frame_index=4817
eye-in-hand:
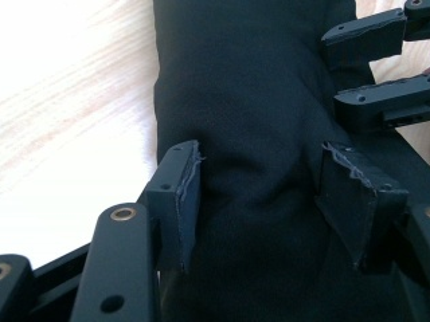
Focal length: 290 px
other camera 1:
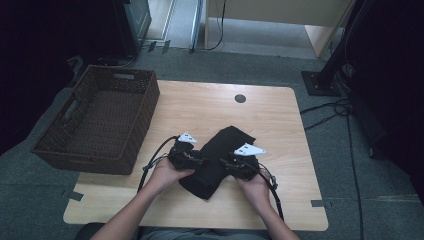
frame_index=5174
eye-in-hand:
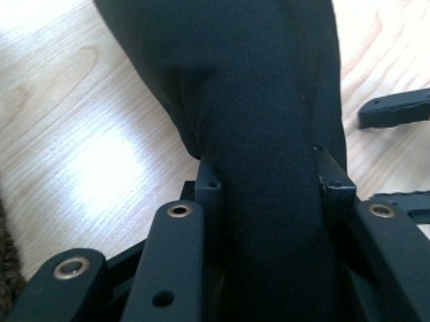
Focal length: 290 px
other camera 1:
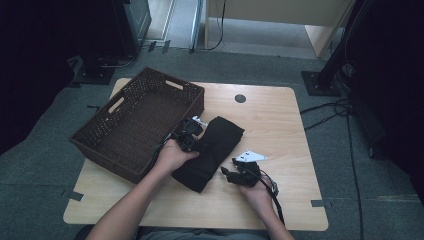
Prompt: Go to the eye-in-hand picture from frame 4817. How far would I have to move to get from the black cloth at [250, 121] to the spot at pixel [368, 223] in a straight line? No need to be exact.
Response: 5 cm.

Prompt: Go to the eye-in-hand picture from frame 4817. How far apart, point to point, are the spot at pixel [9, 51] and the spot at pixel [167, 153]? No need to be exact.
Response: 11 cm.

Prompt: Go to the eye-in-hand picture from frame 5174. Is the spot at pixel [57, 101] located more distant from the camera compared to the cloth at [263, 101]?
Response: Yes.

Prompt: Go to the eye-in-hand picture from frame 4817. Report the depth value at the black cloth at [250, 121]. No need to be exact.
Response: 10 cm.

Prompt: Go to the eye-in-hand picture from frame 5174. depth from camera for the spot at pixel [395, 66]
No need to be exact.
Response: 21 cm.

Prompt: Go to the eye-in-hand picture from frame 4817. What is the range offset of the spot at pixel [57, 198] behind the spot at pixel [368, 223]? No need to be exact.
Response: 6 cm.

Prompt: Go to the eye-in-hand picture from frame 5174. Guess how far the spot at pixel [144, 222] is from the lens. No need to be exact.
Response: 15 cm.

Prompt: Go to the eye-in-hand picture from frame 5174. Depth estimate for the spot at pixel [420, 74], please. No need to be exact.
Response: 21 cm.

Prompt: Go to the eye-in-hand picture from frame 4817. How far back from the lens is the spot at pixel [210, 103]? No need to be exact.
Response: 11 cm.

